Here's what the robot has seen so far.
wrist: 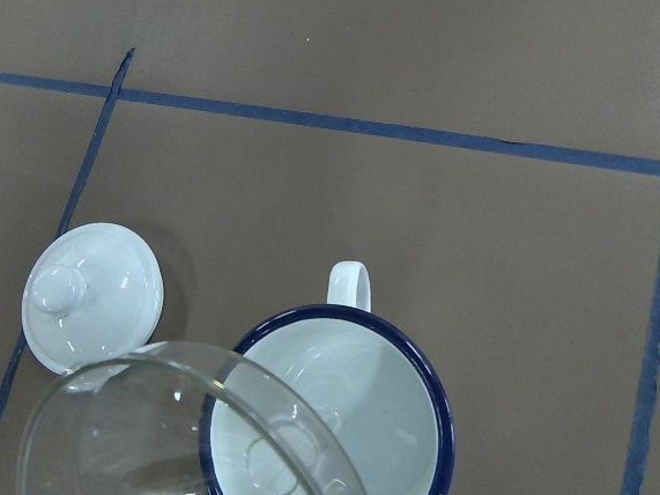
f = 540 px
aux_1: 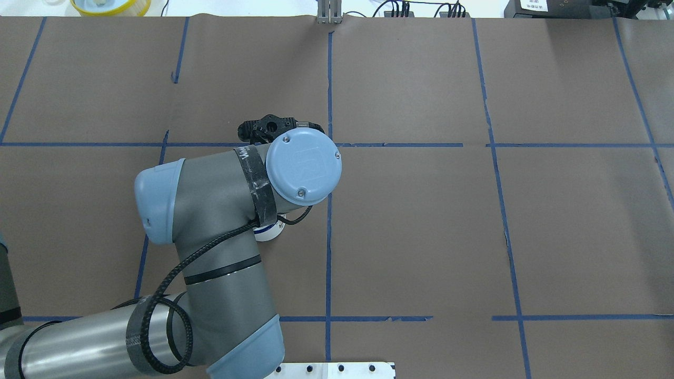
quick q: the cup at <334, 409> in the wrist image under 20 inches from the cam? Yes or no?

Yes

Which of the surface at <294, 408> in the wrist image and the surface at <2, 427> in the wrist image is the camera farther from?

The surface at <2, 427> in the wrist image

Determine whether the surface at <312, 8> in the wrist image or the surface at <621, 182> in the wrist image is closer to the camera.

The surface at <621, 182> in the wrist image

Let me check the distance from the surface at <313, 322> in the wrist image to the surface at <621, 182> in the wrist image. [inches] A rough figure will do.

8 inches

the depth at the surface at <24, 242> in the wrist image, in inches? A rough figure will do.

16 inches

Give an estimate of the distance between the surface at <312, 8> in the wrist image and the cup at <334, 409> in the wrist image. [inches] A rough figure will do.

12 inches

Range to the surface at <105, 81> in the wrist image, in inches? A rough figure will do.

17 inches

